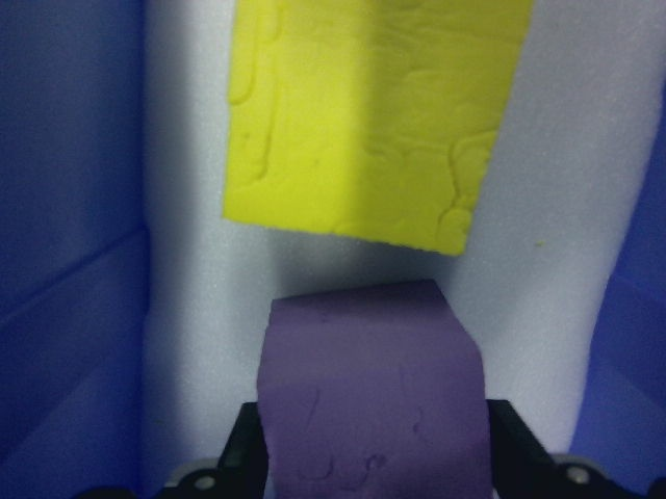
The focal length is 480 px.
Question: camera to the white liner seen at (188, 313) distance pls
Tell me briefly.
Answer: Close to 17.7 centimetres.

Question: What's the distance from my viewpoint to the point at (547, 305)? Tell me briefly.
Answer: Looks like 18.1 centimetres.

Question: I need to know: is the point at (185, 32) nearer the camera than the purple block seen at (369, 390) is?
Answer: no

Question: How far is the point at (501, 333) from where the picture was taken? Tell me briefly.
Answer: 18.4 centimetres, roughly.

